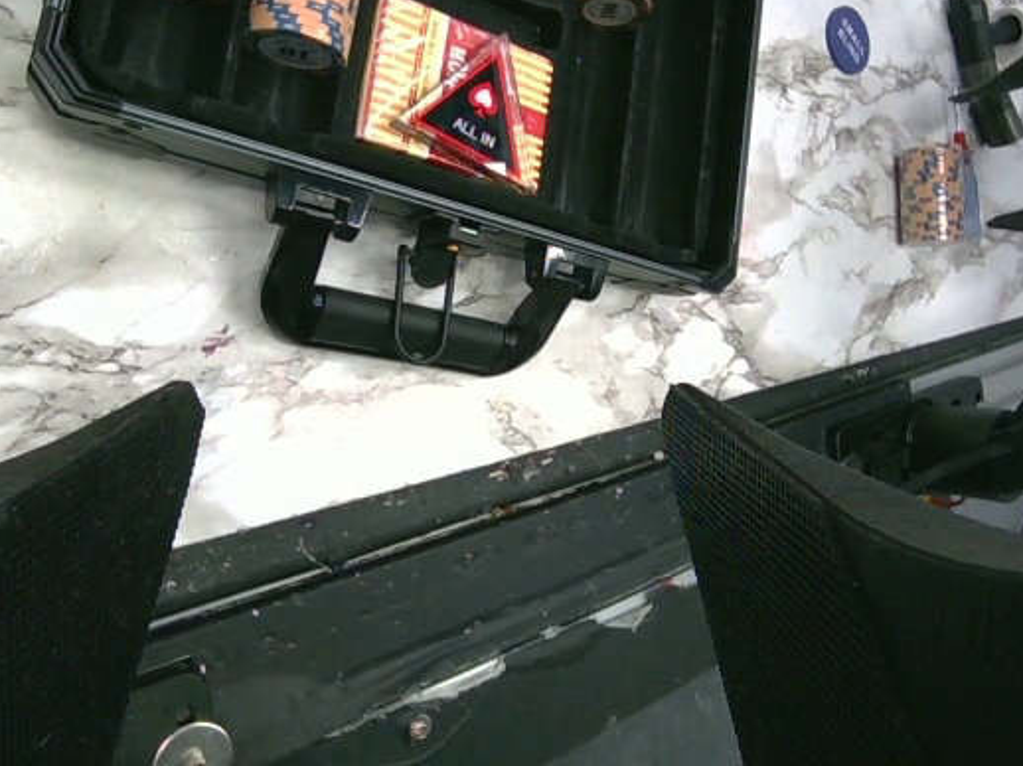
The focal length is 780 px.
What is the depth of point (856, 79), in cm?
54.7
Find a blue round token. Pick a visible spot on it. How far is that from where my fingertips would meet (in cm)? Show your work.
Where the fingertips would meet: pixel (429, 399), depth ≈ 14.9 cm
Blue round token: pixel (846, 26), depth ≈ 53.9 cm
Ahead = object depth − fingertip depth = 53.9 − 14.9 = 39.0 cm
Right of the fingertips ≈ 27.5 cm
Down from the fingertips ≈ -21.2 cm
Straight-line distance = √(ahead² + right² + down²) = √(39.0² + 27.5² + (-21.2)²) = 52.2 cm
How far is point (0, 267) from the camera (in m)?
0.267
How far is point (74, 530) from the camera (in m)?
0.102
